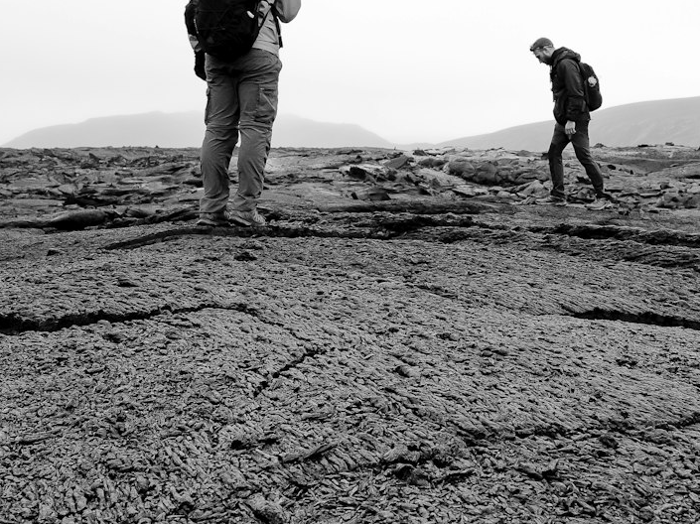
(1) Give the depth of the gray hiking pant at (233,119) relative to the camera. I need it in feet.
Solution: 15.6
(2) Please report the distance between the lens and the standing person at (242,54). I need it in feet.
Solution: 14.8
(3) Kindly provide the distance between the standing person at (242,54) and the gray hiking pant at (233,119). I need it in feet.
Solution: 1.3
